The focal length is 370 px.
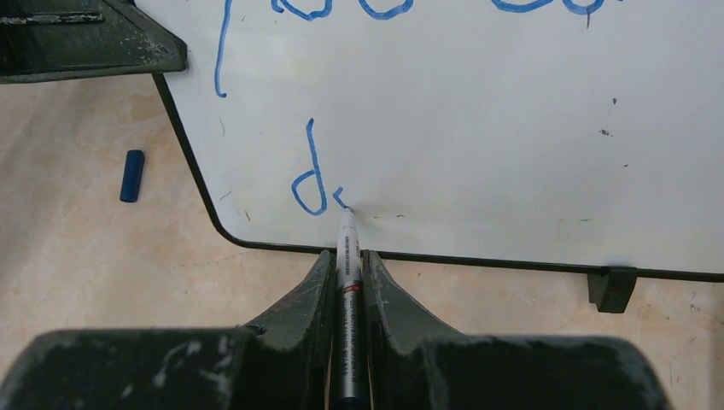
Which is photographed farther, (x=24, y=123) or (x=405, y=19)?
(x=24, y=123)

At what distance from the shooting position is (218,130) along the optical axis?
19.6 centimetres

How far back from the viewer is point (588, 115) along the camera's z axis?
0.16 m

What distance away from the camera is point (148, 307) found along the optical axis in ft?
0.86

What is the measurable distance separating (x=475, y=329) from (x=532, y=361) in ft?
0.68

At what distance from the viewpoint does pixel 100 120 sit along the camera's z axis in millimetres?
322

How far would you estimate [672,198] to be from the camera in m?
0.17

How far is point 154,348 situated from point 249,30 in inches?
6.39

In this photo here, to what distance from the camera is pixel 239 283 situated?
0.26 metres

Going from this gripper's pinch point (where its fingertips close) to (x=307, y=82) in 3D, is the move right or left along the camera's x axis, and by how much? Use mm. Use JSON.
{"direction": "left", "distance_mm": 22}

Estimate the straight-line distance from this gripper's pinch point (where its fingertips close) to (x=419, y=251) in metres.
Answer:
0.08

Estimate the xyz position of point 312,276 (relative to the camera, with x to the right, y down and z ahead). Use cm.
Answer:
(-1.5, 2.1, 11.2)

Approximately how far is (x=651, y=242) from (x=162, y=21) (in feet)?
0.85

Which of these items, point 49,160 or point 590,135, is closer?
point 590,135

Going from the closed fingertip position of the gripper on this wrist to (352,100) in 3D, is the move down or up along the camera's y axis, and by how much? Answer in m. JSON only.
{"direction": "up", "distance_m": 0.071}

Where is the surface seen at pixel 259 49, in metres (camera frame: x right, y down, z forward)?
(-0.047, -0.072, 0.167)

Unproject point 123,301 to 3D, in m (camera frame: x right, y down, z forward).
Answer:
(-0.174, 0.068, 0.266)

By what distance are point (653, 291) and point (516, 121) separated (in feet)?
0.47

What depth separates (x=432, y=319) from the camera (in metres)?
0.08

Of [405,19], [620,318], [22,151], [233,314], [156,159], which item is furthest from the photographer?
[22,151]

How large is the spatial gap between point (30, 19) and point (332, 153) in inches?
5.50

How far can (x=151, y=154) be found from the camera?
11.89 inches

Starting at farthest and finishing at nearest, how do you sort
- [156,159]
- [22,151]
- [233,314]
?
1. [22,151]
2. [156,159]
3. [233,314]

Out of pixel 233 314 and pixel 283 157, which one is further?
pixel 233 314

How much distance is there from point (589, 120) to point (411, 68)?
0.08 meters

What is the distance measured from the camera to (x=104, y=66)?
0.17 meters

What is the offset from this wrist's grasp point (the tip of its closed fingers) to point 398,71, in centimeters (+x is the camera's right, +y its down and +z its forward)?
(2.0, -8.0, 1.3)
